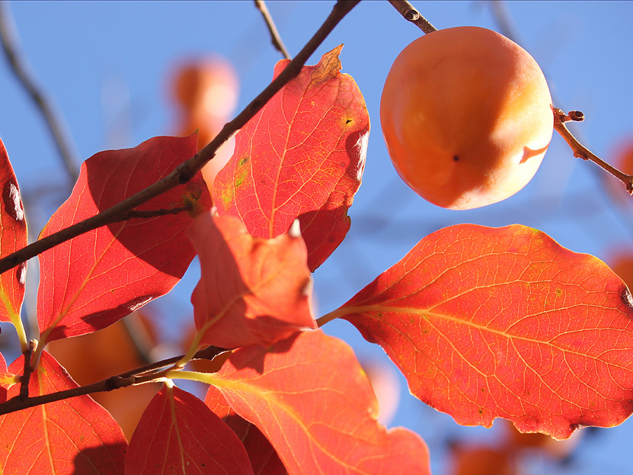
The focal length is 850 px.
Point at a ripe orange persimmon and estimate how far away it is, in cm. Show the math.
Position in the image: (465, 116)
Edge pixels: (454, 28), (477, 206)
Span in pixels = sqrt((477 - 454)^2 + (206 - 28)^2) = 179 px
Physical span: about 6.3 cm
Depth = focal length * physical span / span in pixels = 850 * 6.3 / 179 = 29.9 cm
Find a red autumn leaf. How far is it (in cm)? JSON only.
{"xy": [510, 332], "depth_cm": 28.6}
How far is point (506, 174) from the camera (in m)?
0.304
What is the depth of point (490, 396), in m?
0.287
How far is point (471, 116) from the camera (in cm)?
29.2
